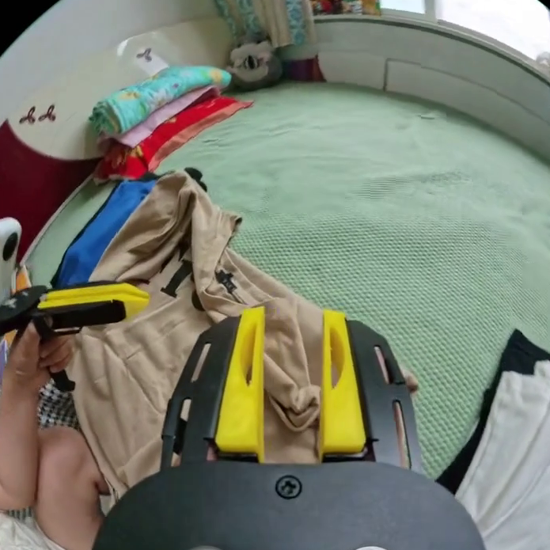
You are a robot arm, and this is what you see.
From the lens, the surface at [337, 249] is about 0.304 metres away.
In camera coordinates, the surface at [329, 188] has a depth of 0.385 metres.
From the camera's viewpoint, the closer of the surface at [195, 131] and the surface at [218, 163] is the surface at [218, 163].
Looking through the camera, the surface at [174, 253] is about 0.360 metres away.
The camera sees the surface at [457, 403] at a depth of 0.154 metres.
